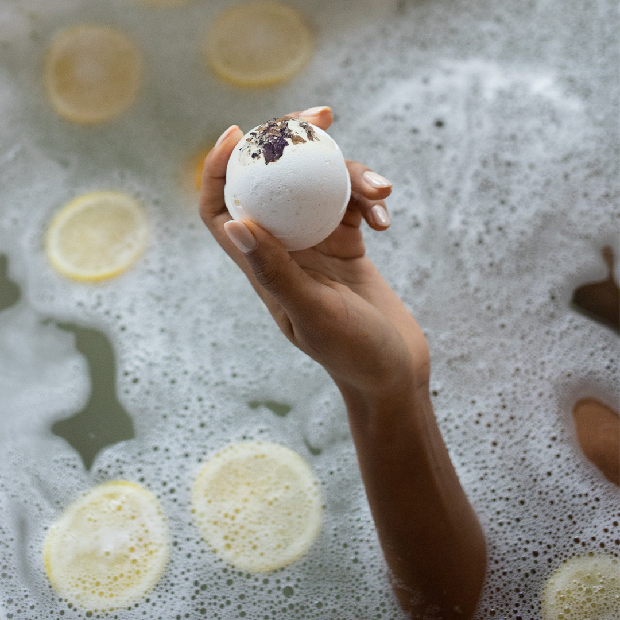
[request] which of the lemon slice at x=257, y=504 and the point at x=243, y=18 does the camera see from farther away
Use a full sentence.
[reply] Between the lemon slice at x=257, y=504 and the point at x=243, y=18, the more distant from the lens is the point at x=243, y=18.
[request] Distance from the point at x=243, y=18 to the white bath bomb at x=288, y=181? Use a full sentence.
[reply] Taking depth into account, the white bath bomb at x=288, y=181 and the point at x=243, y=18 are 33.6 cm apart.
[request] quick q: the white bath bomb under 54 cm from the cam? Return a boolean.
[reply] True
[request] Distance from camera: which is greater, the point at x=352, y=344 or the point at x=65, y=353? Use a full sentence.
[reply] When the point at x=352, y=344 and the point at x=65, y=353 are compared by camera distance, the farther is the point at x=65, y=353.
[request] camera to the point at x=125, y=449 distance pls
Use a full sentence.
[reply] As far as I can tell, the point at x=125, y=449 is 55.6 cm from the camera.
